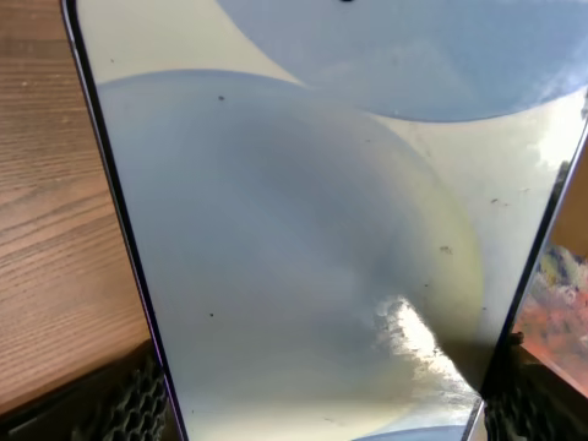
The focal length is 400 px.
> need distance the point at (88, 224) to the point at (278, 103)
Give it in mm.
Straight line: 286 mm.
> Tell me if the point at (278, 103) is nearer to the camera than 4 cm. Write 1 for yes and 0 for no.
0
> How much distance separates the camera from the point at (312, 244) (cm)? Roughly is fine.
About 7 cm from the camera.
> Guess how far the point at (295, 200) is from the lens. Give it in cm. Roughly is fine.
That's 7 cm.
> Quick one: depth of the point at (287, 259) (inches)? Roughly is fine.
Estimated at 3 in.
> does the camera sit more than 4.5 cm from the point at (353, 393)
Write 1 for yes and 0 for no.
1
